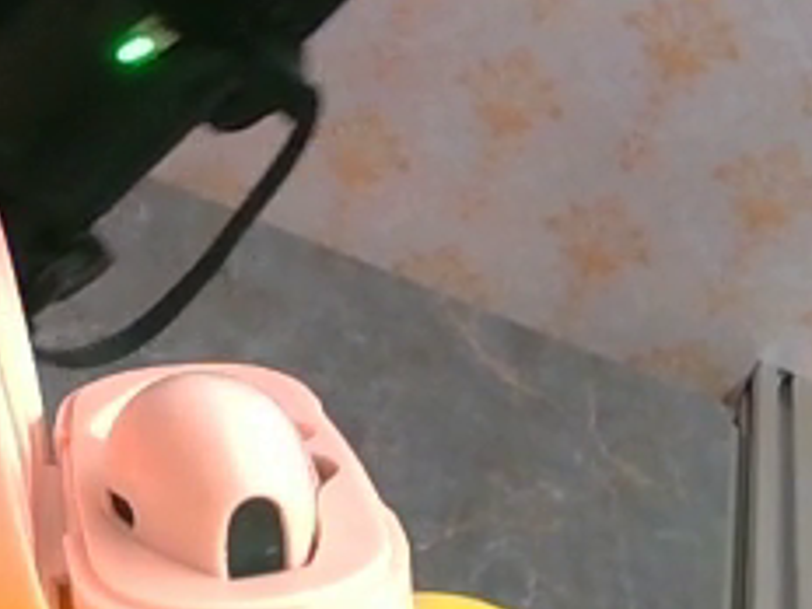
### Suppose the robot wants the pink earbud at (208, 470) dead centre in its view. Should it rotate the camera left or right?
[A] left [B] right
[A]

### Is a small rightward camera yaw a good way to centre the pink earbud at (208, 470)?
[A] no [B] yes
[A]

